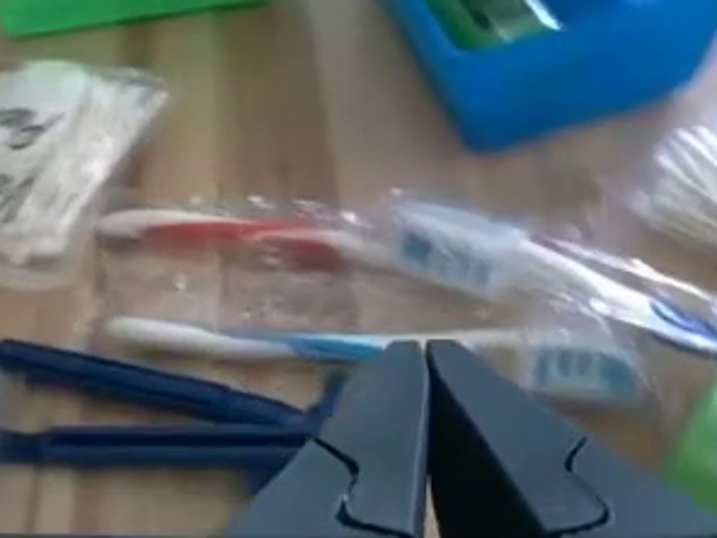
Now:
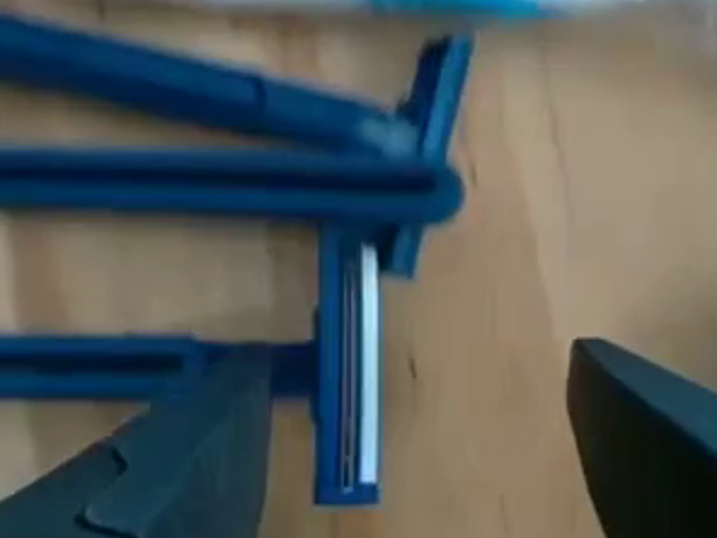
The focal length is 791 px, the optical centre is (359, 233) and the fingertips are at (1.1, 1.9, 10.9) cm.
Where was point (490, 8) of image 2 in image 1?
[362, 357]
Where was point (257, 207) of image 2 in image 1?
[220, 456]
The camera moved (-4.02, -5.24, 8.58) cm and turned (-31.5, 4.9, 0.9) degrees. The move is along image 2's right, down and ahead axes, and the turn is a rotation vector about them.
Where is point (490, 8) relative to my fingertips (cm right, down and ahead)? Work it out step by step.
Same point in image 1: (362, 357)
Lens distortion: small
Without the rotation = (362, 357) rotated by (31.5, -4.9, -0.9) degrees = (289, -96)
Shift in x = 289 - 490 = -201 px
Pixels from centre = 289 - 359 = -70 px
Depth = (focal length * move right - pixels from centre * move ahead) / shift = (791 * (-4.02) - (-70) * 8.58) / (-201) = (-3179.82 - (-600.6)) / (-201) = -2579.22 / (-201) = 12.8 cm
Right of the camera = (x - centre x) * depth / focal length = (490 - 359) * 12.8 / 791 = 2.1 cm
Down from the camera = (y - centre y) * depth / focal length = (8 - 233) * 12.8 / 791 = -3.6 cm
From the fingertips = (right, down, depth) - fingertips = (2.1, -3.6, 12.8) - (1.1, 1.9, 10.9) = (1.0, -5.5, 1.9) cm
Would the fingertips close on that exact spot? no
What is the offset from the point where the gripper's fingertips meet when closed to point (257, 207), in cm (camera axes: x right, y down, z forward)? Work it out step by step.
Same point in image 1: (220, 456)
Lens distortion: small
Without the rotation = (220, 456) rotated by (31.5, -4.9, -0.9) degrees = (148, 12)
Shift in y = 12 - 207 = -195 px
Pixels from centre = 12 - 233 = -221 px
Depth = (focal length * move down - pixels from centre * move ahead) / shift = (791 * (-5.24) - (-221) * 8.58) / (-195) = (-4144.84 - (-1896.18)) / (-195) = -2248.66 / (-195) = 11.5 cm
Right of the camera = (x - centre x) * depth / focal length = (257 - 359) * 11.5 / 791 = -1.5 cm
Down from the camera = (y - centre y) * depth / focal length = (207 - 233) * 11.5 / 791 = -0.4 cm
From the fingertips = (right, down, depth) - fingertips = (-1.5, -0.4, 11.5) - (1.1, 1.9, 10.9) = (-2.6, -2.3, 0.6) cm
Would the fingertips close on that exact spot? no
